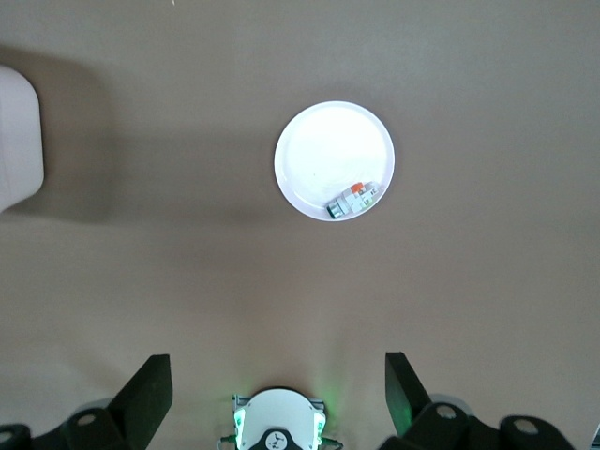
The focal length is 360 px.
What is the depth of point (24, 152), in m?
0.52
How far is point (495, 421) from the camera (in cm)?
75.5
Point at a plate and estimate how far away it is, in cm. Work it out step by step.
Pixel: (323, 144)
Edge pixels: (274, 161), (394, 161)
Size in pixels = 394 - 274 = 120 px
Physical size: about 18.5 cm
Distance = focal length * physical size / size in pixels = 360 * 18.5 / 120 = 55.5 cm
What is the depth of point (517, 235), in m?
0.61
